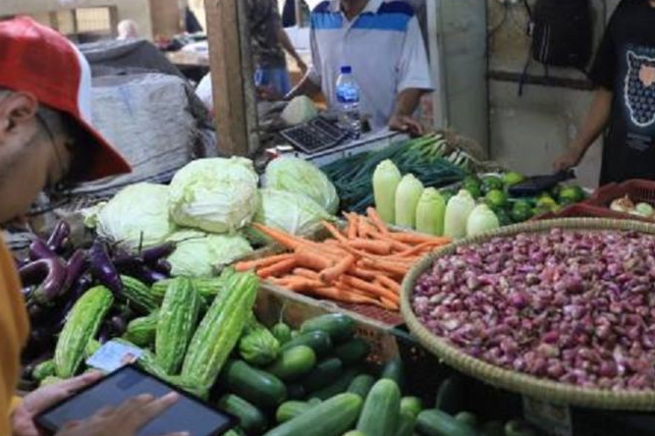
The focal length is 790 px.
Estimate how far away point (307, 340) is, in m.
2.270
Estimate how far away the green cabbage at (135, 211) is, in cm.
333.8
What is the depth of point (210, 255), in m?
3.146
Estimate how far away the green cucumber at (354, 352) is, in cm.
236.3
